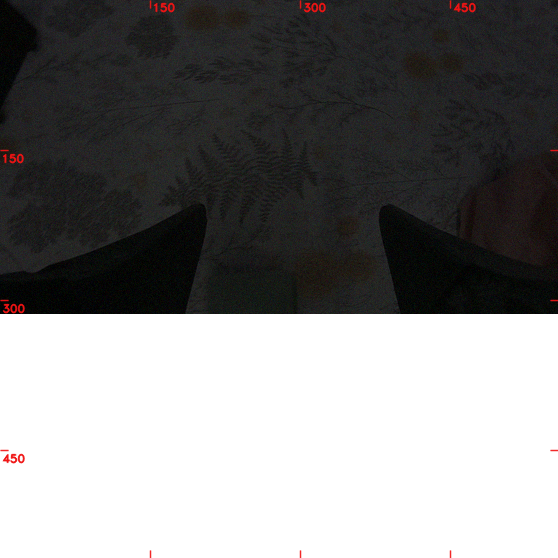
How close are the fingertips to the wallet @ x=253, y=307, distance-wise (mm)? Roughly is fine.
approx. 152 millimeters
